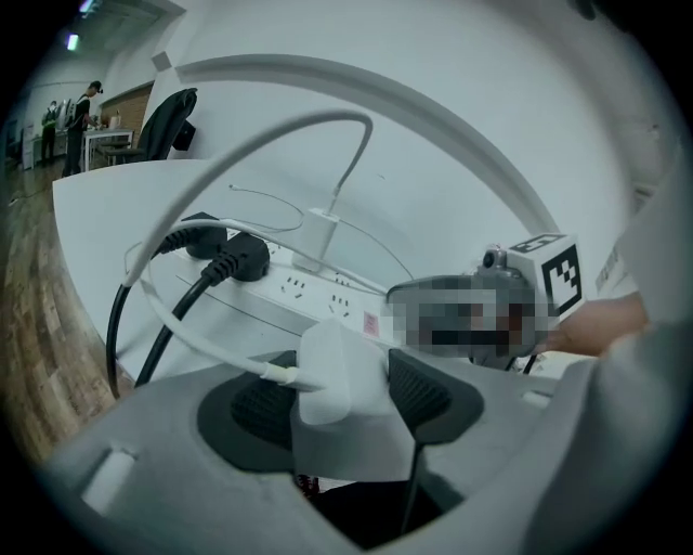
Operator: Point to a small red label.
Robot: column 373, row 323
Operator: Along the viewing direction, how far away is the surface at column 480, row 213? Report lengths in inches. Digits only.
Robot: 34.2
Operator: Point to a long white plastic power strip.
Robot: column 313, row 299
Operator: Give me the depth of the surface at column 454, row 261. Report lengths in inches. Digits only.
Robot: 41.3
